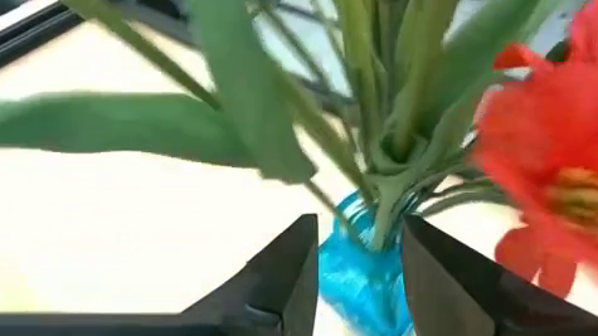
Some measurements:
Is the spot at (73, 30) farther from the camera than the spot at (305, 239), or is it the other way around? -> The spot at (73, 30)
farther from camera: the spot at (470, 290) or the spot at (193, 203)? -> The spot at (193, 203)
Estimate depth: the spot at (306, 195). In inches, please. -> Approx. 14.9 inches
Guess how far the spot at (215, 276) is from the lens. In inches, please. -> Approx. 13.5 inches
